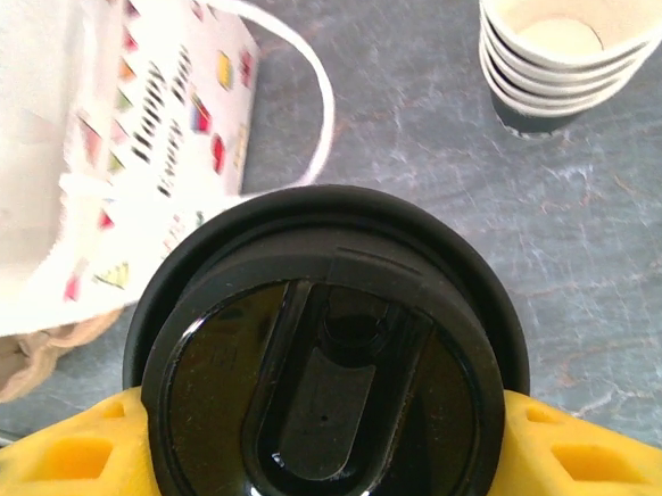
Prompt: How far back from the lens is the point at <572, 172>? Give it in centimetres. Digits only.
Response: 34.8

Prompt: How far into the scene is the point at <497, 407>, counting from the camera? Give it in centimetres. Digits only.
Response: 8.0

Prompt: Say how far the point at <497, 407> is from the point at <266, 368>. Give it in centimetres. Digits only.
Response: 4.3

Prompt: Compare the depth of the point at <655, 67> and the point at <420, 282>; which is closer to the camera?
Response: point at <420, 282>

